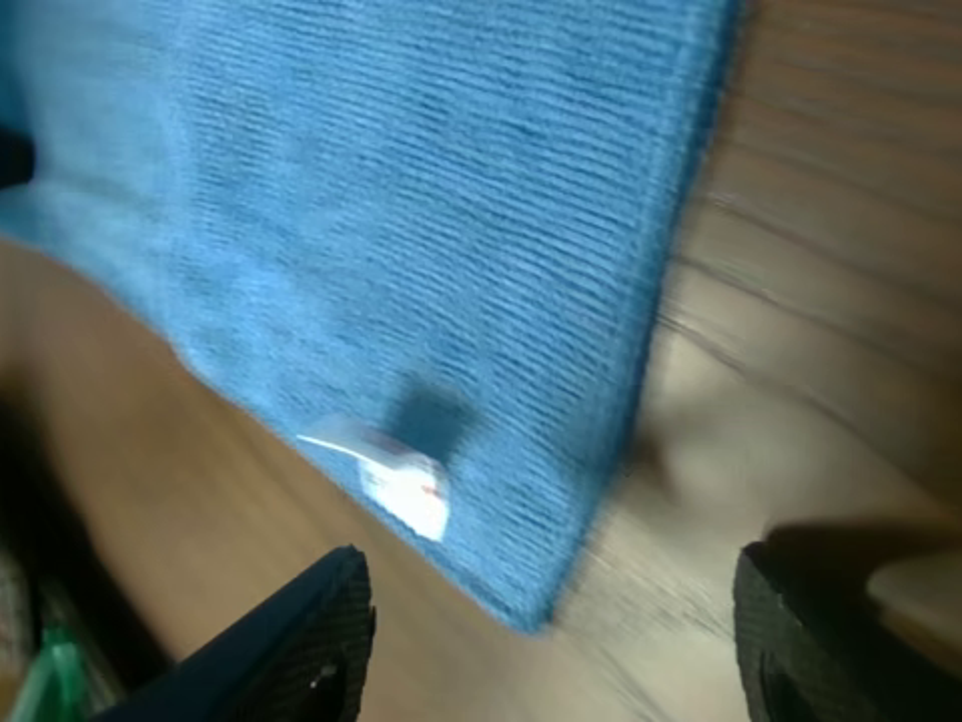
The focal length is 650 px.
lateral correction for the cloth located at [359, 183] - Left.
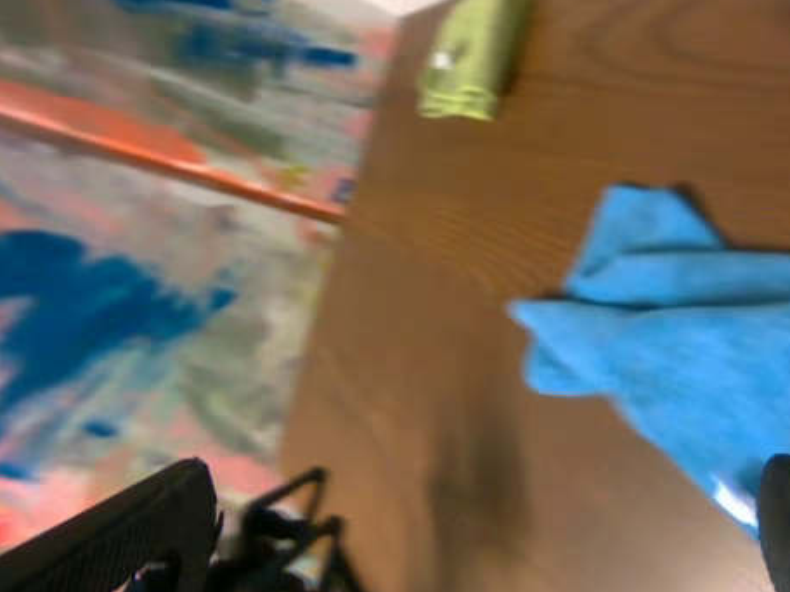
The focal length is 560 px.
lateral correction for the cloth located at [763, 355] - Right.
